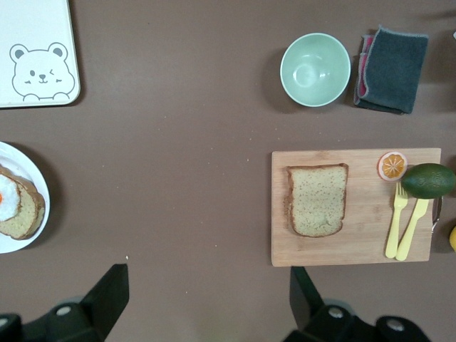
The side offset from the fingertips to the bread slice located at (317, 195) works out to 18.2 cm right.
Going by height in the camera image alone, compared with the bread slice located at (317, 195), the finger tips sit lower.
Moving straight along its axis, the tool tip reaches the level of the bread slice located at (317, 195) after 36.0 cm.
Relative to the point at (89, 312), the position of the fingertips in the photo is higher.
